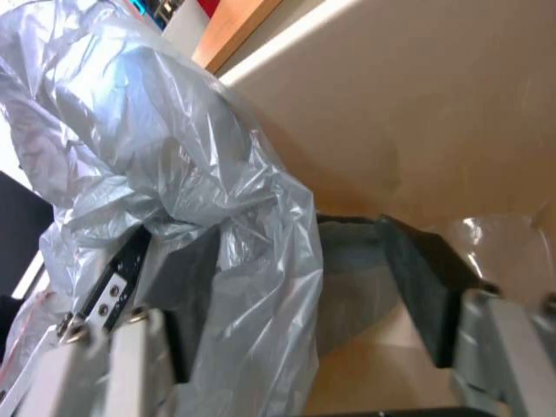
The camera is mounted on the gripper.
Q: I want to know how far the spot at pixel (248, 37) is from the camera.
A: 341mm.
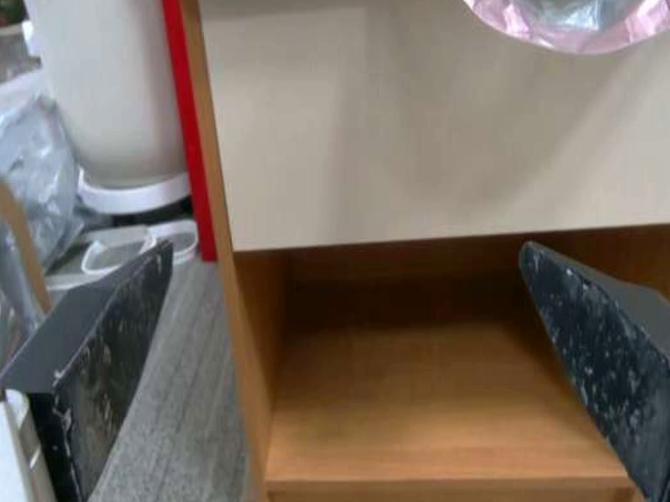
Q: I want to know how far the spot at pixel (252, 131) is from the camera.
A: 292mm.
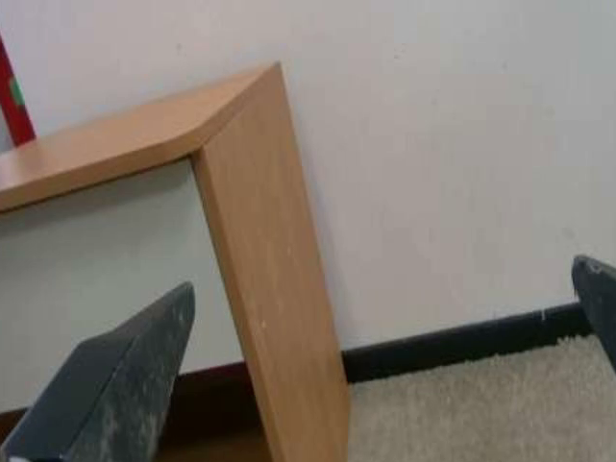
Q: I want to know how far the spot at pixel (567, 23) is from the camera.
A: 629mm.
